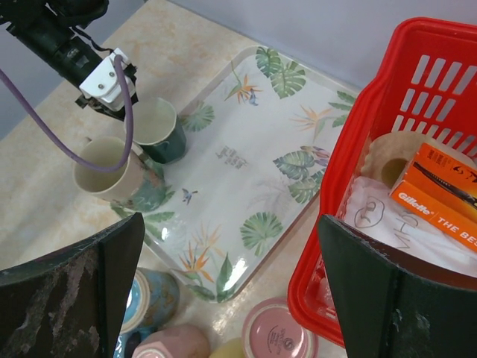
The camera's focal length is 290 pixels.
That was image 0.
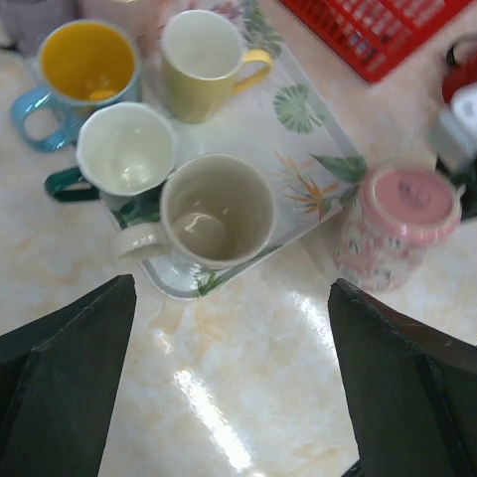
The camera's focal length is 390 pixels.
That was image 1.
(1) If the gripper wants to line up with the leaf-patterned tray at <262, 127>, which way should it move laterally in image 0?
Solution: Right
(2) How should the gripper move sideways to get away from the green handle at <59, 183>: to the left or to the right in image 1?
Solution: Right
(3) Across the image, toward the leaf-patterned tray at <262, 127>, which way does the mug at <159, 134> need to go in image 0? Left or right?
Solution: Right
